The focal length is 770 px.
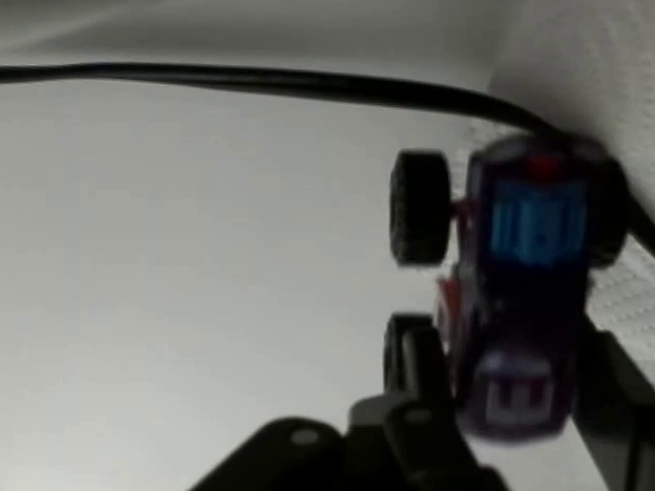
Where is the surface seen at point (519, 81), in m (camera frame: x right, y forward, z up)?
(0.055, 0.220, 0.047)

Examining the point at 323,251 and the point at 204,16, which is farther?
the point at 323,251

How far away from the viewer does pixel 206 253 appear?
27.4cm

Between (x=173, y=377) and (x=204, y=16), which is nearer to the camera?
(x=204, y=16)

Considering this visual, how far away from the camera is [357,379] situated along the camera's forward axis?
0.291m

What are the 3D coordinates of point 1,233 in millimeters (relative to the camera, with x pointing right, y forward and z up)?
(-118, 287, 4)

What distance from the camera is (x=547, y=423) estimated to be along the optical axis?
0.514ft

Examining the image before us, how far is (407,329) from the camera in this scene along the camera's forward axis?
16.8 centimetres

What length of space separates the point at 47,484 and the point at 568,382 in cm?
28.4

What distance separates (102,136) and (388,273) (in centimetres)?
10.5

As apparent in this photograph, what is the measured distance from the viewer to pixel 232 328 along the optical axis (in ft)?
0.951

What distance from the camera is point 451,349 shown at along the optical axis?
0.164 m

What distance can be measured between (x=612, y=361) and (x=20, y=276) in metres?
0.229

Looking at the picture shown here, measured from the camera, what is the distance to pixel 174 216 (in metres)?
0.268

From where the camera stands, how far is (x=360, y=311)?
275 mm

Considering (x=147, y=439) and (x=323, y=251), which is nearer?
(x=323, y=251)

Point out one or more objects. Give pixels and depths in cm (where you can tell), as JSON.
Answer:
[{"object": "toy car", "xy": [523, 294], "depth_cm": 15.1}, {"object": "white table", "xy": [144, 323], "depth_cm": 29.6}, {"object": "black cable", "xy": [323, 88]}]

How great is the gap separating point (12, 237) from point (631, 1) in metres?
0.220
